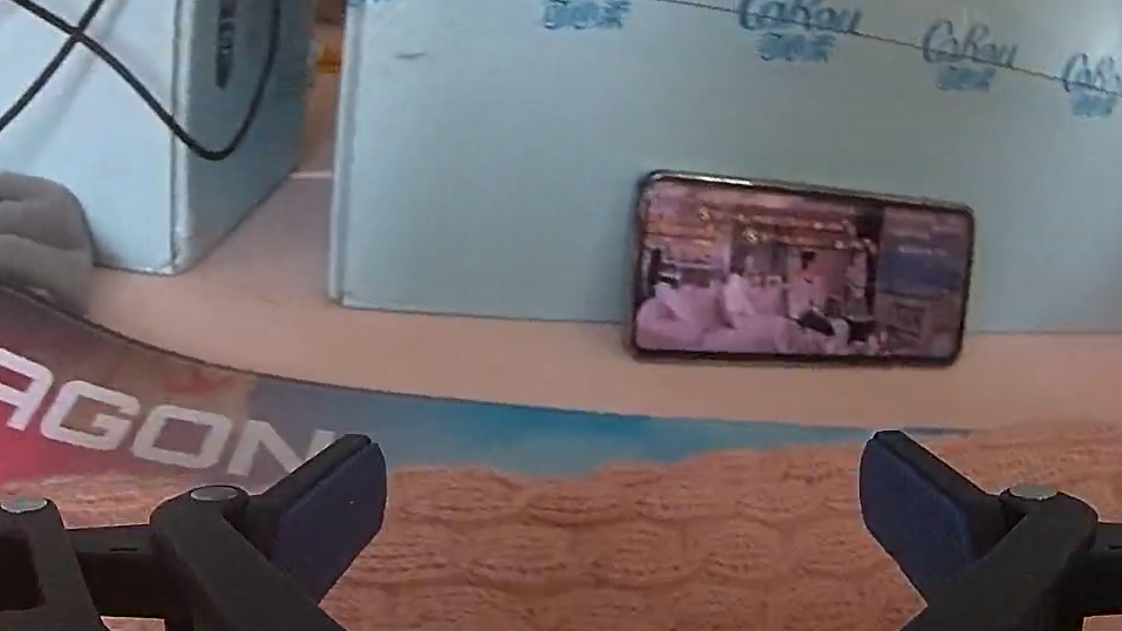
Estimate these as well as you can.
Query: Would the phone be in the half of this photo touching the neighbouring image if the neighbour went on the right?
Result: yes
Query: Sorting detections by x descending, would the phone come after or before an object sitting exactly at the image centre?
Result: before
